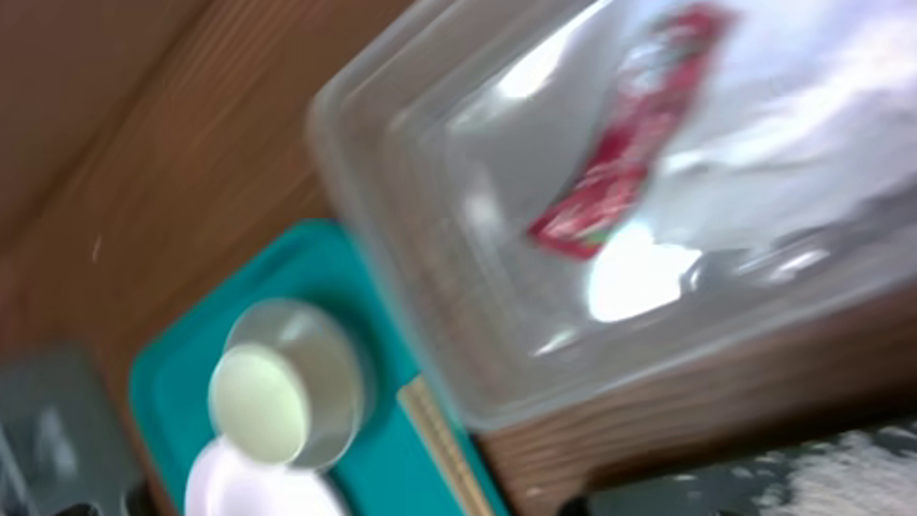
Prompt: Would someone who claims the pale round cup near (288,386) lies left of the image centre be mistaken?
Response: No.

Prompt: To push the pale round cup off the farther of the photo's left and right edges, which side of it do I poke, left or right?
Response: Left.

